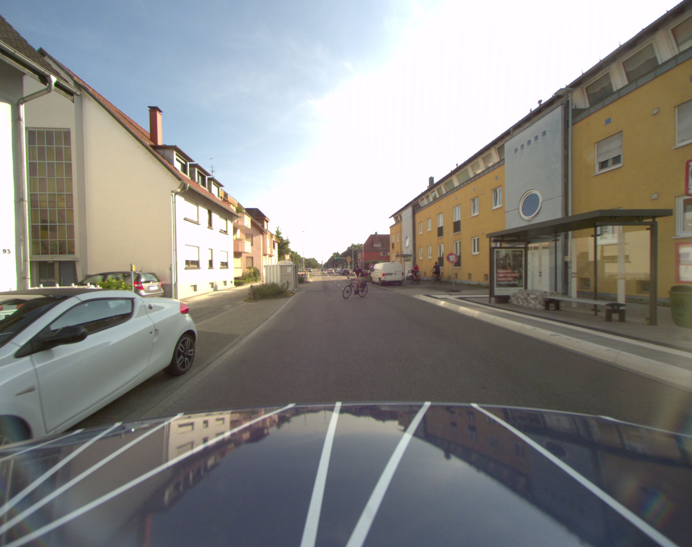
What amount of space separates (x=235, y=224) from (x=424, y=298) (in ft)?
69.6

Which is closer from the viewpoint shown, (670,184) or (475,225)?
(670,184)

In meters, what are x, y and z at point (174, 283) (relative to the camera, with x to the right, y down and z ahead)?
(-8.74, 0.53, 13.18)

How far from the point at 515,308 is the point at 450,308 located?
2.17 metres

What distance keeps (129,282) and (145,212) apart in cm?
394

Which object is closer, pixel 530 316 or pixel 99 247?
pixel 530 316

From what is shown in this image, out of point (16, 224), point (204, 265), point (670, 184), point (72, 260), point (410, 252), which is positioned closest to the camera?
point (16, 224)

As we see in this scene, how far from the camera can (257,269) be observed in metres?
31.0

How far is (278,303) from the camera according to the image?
12.9 metres

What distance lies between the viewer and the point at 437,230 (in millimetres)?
25169

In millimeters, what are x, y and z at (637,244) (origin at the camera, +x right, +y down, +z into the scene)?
(10126, -991, 9409)

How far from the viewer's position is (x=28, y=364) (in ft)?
6.41

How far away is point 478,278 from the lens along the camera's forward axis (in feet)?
61.5

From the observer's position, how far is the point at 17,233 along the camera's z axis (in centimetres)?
645

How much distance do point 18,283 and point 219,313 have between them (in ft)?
17.4

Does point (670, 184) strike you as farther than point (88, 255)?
No

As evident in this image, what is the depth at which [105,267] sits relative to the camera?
12885 mm

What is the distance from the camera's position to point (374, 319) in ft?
27.8

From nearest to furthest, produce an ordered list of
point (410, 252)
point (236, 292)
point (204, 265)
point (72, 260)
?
1. point (72, 260)
2. point (204, 265)
3. point (236, 292)
4. point (410, 252)

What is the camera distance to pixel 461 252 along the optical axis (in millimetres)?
20940

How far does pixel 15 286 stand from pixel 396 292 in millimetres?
15961

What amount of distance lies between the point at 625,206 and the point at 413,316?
28.6 feet

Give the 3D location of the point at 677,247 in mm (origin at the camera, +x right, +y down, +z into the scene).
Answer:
(10213, -816, 8370)
